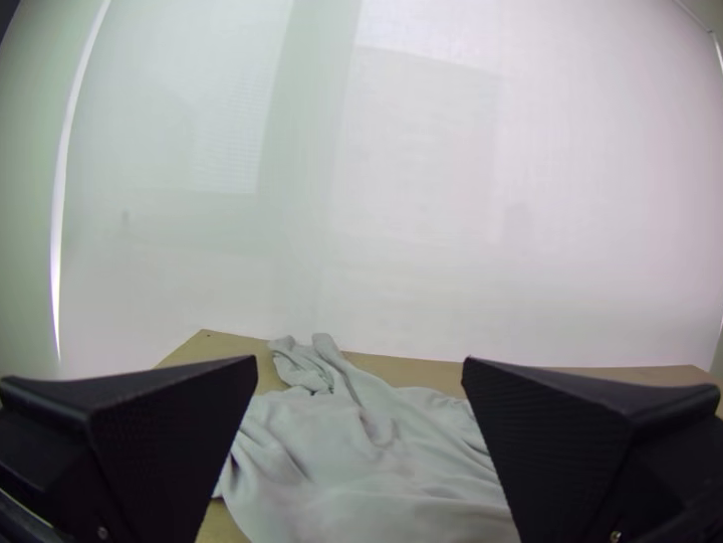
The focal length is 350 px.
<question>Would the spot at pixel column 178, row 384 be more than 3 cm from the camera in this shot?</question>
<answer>yes</answer>
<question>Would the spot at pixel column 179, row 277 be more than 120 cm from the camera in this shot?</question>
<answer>no</answer>
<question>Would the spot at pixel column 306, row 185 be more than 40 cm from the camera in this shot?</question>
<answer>yes</answer>
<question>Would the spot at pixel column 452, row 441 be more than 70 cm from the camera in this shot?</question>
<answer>no</answer>
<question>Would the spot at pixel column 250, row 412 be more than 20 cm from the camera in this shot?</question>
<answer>yes</answer>
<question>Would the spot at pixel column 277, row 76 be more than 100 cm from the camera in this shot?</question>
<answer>no</answer>
